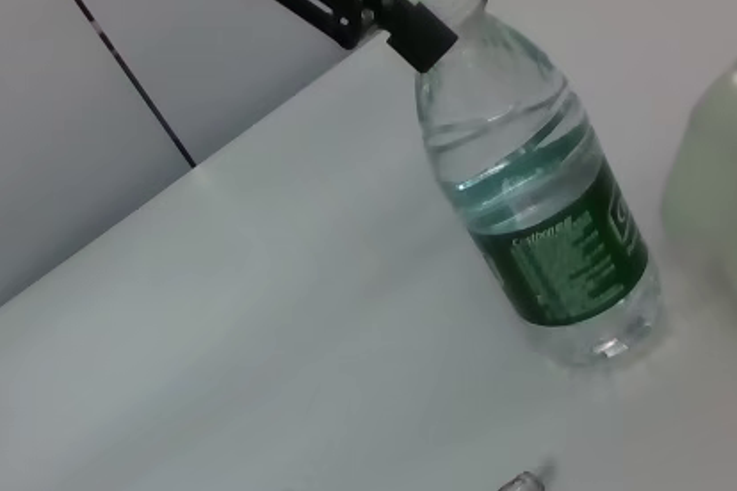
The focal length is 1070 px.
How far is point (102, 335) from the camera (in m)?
0.707
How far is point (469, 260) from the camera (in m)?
0.559
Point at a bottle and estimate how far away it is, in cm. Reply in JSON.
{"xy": [520, 166], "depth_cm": 39.5}
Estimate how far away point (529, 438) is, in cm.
44.6
